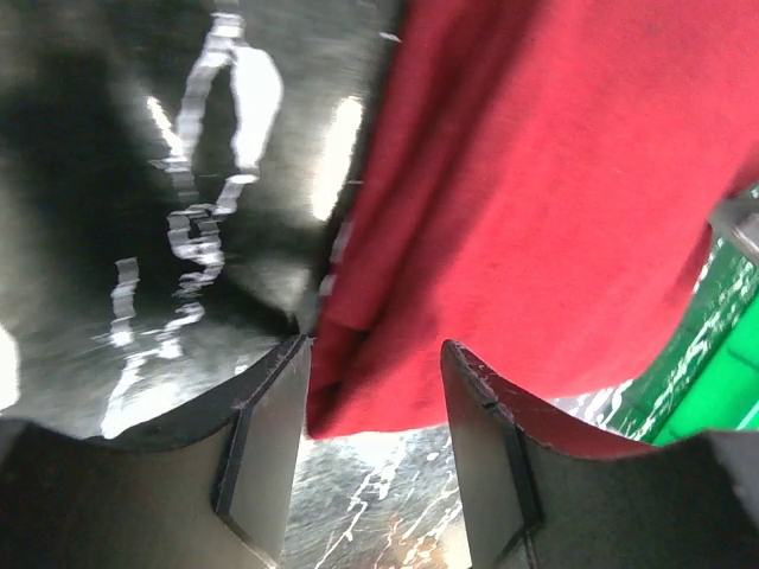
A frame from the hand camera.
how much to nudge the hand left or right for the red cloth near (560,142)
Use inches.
2 in right
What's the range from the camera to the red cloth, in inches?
5 in
